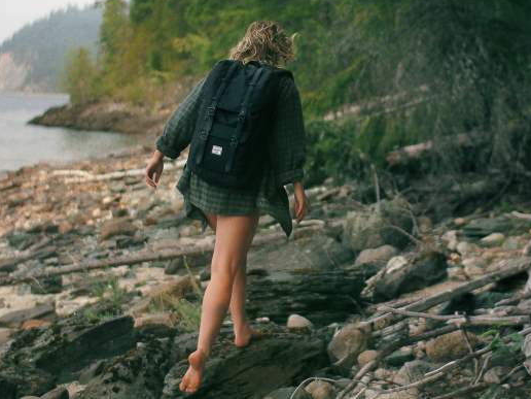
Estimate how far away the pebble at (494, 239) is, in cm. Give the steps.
Edges: (482, 244), (504, 234)
Real span ≈ 23.5 cm
Span in pixels = sqrt((504 - 482)^2 + (244 - 234)^2) = 24 px
Focal length ≈ 710 px
Depth = focal length * real span / span in pixels = 710 * 23.5 / 24 = 695.2 cm
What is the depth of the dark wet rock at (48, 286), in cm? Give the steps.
Edges: (29, 286), (62, 284)
Real span ≈ 35.4 cm
Span in pixels = sqrt((62 - 29)^2 + (286 - 284)^2) = 33 px
Depth = focal length * real span / span in pixels = 710 * 35.4 / 33 = 761.6 cm
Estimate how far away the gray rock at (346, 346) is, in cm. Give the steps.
Edges: (365, 325), (331, 360)
Real span ≈ 28.6 cm
Span in pixels = sqrt((365 - 331)^2 + (360 - 325)^2) = 49 px
Depth = focal length * real span / span in pixels = 710 * 28.6 / 49 = 414.4 cm
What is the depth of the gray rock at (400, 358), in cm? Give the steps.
Edges: (385, 364), (413, 350)
Real span ≈ 17.9 cm
Span in pixels = sqrt((413 - 385)^2 + (364 - 350)^2) = 31 px
Depth = focal length * real span / span in pixels = 710 * 17.9 / 31 = 410.0 cm
